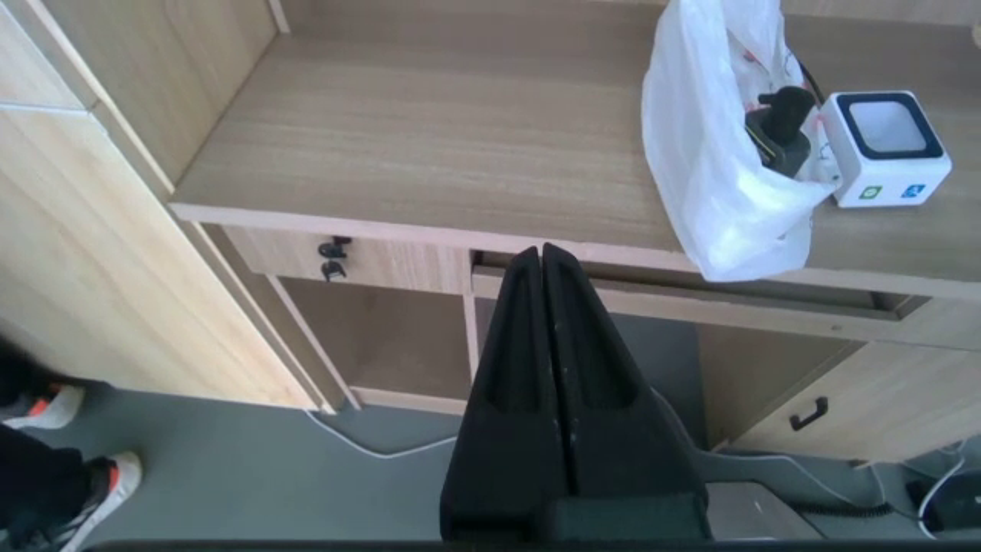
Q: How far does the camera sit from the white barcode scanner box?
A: Approximately 452 mm.
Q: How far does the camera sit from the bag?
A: Approximately 366 mm.
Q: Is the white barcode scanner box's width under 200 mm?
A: Yes.
